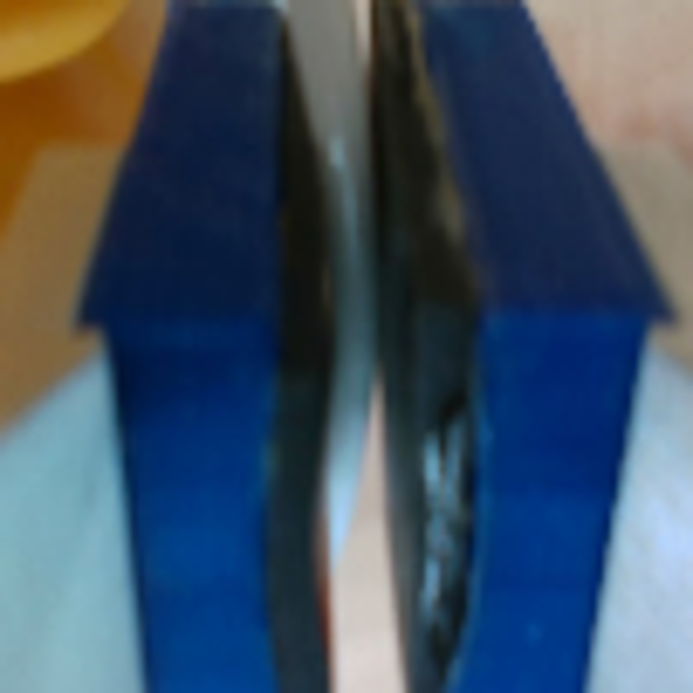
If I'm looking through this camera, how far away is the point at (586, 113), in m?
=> Approx. 0.167 m.
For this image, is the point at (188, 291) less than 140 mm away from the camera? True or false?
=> True.
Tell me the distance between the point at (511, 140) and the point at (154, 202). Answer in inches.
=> Approx. 1.2 in.
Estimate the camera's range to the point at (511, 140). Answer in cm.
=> Approx. 7.6 cm.
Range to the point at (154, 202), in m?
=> Approx. 0.070 m.
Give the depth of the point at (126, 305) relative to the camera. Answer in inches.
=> Approx. 2.4 in.
